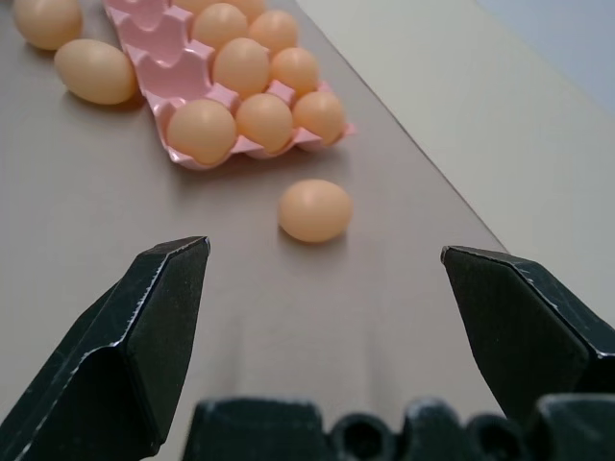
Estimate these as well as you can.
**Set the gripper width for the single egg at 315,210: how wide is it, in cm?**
4.6 cm.

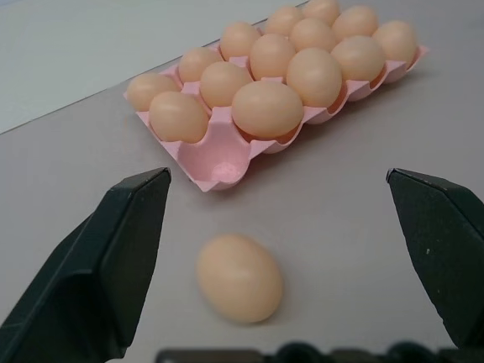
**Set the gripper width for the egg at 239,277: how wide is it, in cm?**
3.8 cm.

